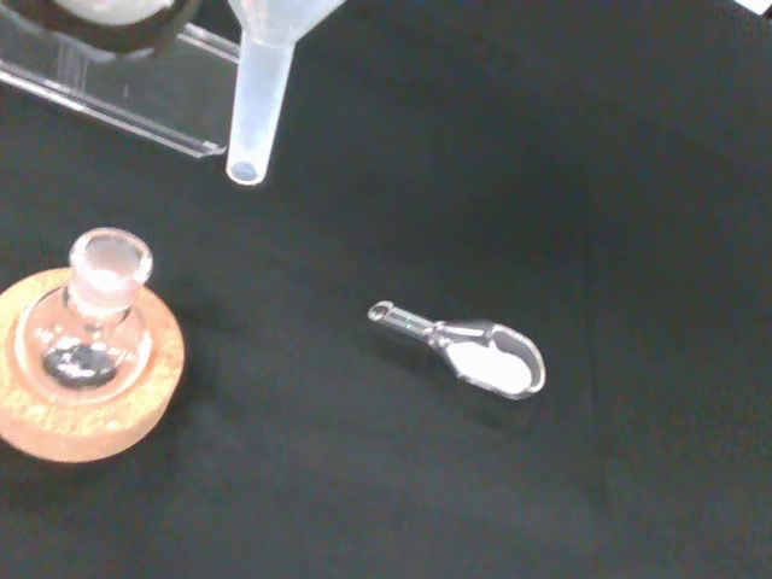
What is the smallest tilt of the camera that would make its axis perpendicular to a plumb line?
49°.
